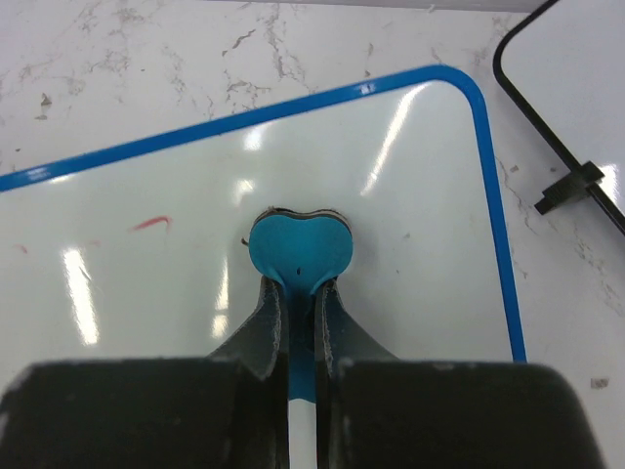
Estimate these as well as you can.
[INFO] less depth (point (520,145) vs point (555,268)): Point (555,268)
[INFO] sensor-to-point (162,198) distance: 15.2 cm
[INFO] how much farther point (525,284) is than point (245,446): 20.0 cm
[INFO] point (500,178) camera range: 28.4 cm
[INFO] lens-to-point (301,222) distance: 12.9 cm
